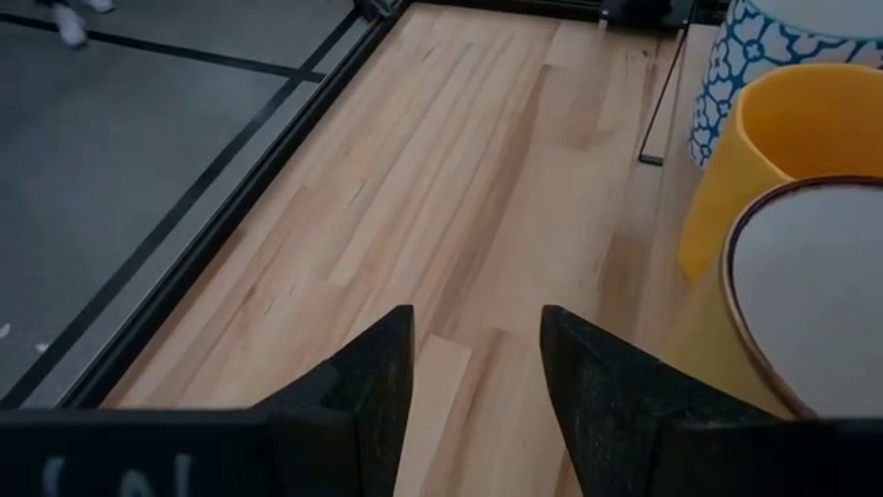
1. With depth held fixed, what translation aligns the gripper with the yellow mug @ (802,129)? Use m. Answer in JSON. Use signs: + is right and down.
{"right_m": 0.160, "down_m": -0.039}
2. How far does the hand need to go straight ahead to be even with the yellow mug @ (802,129)? Use m. Answer in JSON.
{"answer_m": 0.122}
